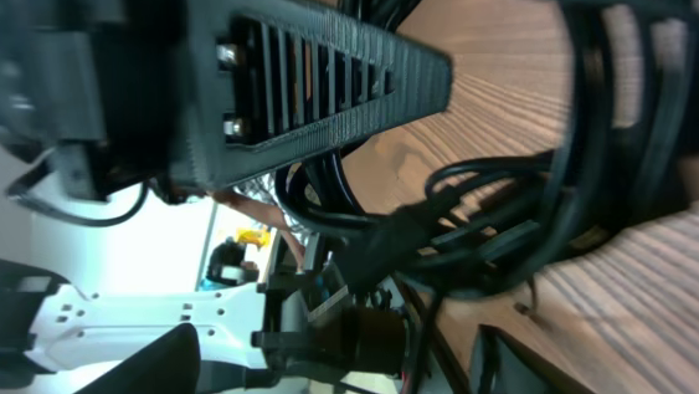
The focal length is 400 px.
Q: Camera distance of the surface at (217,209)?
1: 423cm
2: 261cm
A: 2
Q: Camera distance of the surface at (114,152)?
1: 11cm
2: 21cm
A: 1
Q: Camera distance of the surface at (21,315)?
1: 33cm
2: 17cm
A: 1
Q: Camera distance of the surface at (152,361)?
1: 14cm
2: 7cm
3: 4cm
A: 2
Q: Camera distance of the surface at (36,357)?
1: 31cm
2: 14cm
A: 1
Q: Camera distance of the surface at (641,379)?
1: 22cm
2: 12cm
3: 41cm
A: 1
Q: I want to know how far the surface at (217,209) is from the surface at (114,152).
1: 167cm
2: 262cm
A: 2
